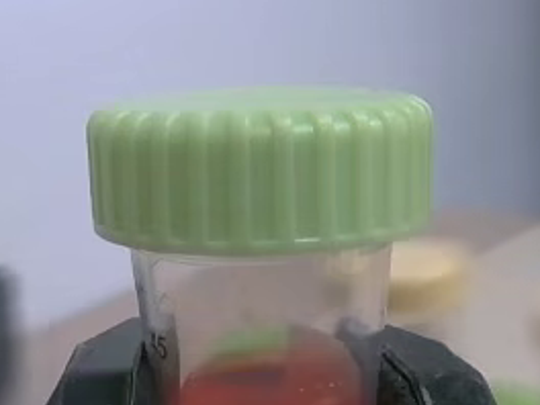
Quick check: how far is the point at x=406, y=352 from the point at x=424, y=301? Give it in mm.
155 millimeters.

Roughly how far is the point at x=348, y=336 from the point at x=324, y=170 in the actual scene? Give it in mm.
18 millimeters.

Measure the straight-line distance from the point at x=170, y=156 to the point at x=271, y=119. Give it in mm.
9 millimeters.

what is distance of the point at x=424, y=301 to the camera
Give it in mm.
235 millimeters.

